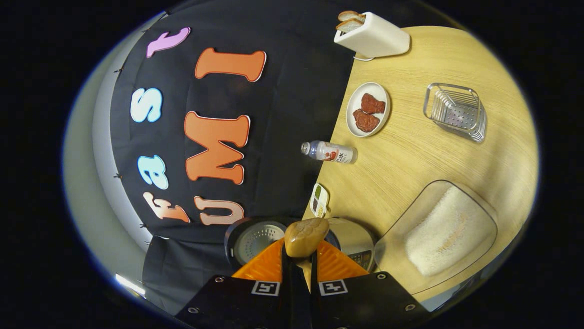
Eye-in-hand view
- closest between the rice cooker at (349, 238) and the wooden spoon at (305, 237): wooden spoon
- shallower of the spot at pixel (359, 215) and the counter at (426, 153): counter at (426, 153)
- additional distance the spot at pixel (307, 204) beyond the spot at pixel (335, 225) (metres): 0.594
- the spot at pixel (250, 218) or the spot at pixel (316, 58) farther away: spot at pixel (316, 58)
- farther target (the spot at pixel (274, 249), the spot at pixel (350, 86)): spot at pixel (350, 86)
